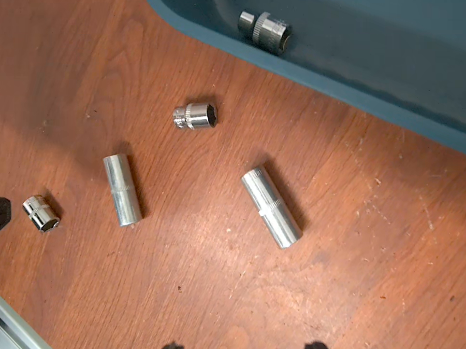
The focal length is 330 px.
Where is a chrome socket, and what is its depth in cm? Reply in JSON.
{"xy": [44, 217], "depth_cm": 26.5}
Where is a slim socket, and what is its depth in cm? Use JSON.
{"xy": [114, 163], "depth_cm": 22.9}
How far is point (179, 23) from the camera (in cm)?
14.2
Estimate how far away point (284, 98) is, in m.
0.195
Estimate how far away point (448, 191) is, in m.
0.170
